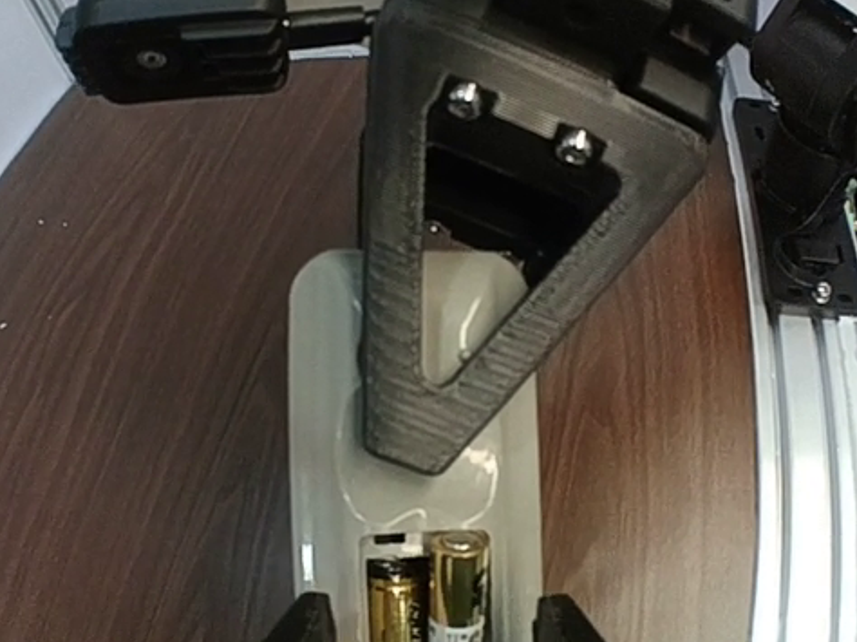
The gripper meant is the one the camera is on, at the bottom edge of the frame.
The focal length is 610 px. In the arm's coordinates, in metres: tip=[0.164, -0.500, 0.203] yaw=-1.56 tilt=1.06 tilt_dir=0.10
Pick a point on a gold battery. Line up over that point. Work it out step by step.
Gold battery: pixel (458, 552)
Spot straight below the gripper: (440, 627)
Error right in the picture ≈ 0.003 m
Error up in the picture ≈ 0.013 m
Picture right, in the arm's axes = (cos(yaw), sin(yaw)) = (cos(-1.56), sin(-1.56)) = (0.011, -1.000)
Picture up, in the arm's axes = (-sin(yaw), cos(yaw)) = (1.000, 0.011)
Move = error right · picture right + error up · picture up = 0.003 · (0.011, -1.000) + 0.013 · (1.000, 0.011) = (0.013, -0.003) m
Goal = tip + move = (0.164, -0.500) + (0.013, -0.003) = (0.177, -0.503) m
Length of the move = √(0.013² + (-0.003)²) = 0.013 m
Lined up before moving (within 0.02 m)? 0.013 < 0.02, so yes
